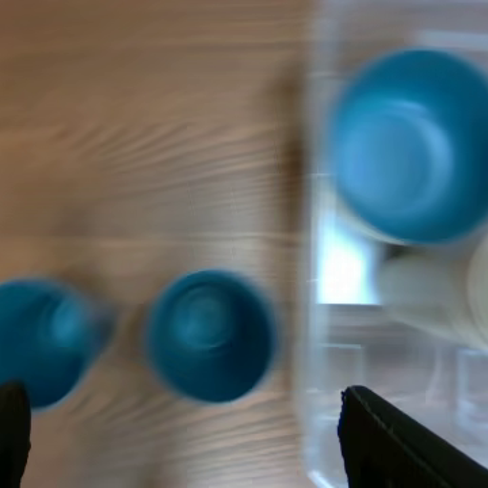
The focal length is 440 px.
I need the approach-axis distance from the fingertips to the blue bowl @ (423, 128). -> 36.8 centimeters
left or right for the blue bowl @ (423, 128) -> Right
